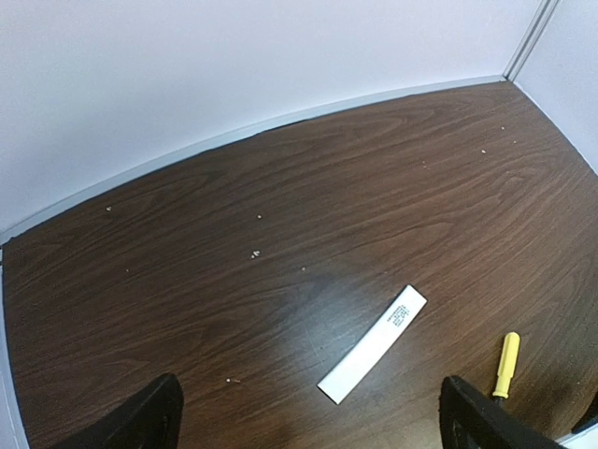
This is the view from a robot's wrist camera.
[request] Which is more close to camera, the spot at (149,351) or the spot at (153,170)?
[A] the spot at (149,351)
[B] the spot at (153,170)
[reply] A
[request] Where along the depth axis is the spot at (251,427), counting from the camera?
[A] 13.3cm
[B] 26.3cm
[reply] B
[request] quick q: the spot at (260,61) farther from cam than the spot at (118,59)?
[A] Yes
[B] No
[reply] A
[request] What's the distance to the spot at (71,212) from the camera position?
[A] 148.5cm
[B] 35.5cm
[C] 72.6cm
[D] 303.7cm
[reply] B
[request] How far off is the spot at (382,267) from whoever took this picture?
[A] 35.7cm
[B] 89.4cm
[C] 56.5cm
[reply] A
